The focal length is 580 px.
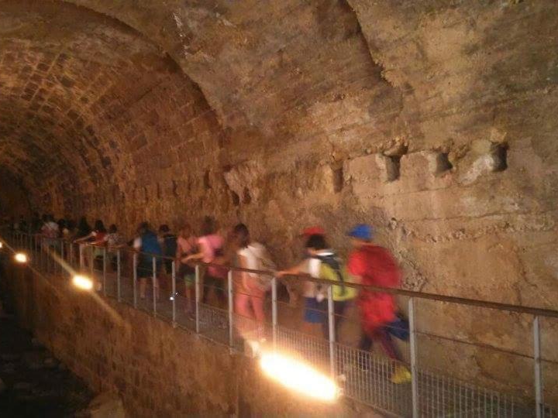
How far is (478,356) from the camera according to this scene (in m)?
5.16

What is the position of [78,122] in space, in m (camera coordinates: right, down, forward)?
(-4.06, -1.75, 11.67)

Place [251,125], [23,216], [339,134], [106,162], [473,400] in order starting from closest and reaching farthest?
[473,400] → [339,134] → [251,125] → [106,162] → [23,216]

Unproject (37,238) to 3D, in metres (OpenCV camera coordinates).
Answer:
(-5.95, 0.72, 14.14)

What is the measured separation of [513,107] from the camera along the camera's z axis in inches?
186

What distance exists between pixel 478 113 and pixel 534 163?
0.67 meters

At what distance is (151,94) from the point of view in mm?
9070

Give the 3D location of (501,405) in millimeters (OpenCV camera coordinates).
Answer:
(1796, 1585, 4743)

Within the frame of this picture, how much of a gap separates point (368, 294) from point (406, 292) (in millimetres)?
753

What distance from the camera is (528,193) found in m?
4.67

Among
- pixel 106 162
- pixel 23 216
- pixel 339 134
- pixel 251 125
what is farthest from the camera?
pixel 23 216

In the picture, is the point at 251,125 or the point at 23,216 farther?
the point at 23,216

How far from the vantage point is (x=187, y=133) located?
914cm

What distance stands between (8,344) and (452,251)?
13536mm

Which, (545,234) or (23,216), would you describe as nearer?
(545,234)

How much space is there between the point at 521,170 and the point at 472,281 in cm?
106

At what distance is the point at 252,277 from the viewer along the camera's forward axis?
6474 millimetres

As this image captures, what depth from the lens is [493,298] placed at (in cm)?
497

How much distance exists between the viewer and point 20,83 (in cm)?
1027

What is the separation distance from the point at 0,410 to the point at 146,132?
20.0ft

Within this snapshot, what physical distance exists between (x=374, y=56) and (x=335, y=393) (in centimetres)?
309

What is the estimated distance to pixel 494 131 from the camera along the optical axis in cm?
489

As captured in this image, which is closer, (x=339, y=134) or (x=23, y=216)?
(x=339, y=134)
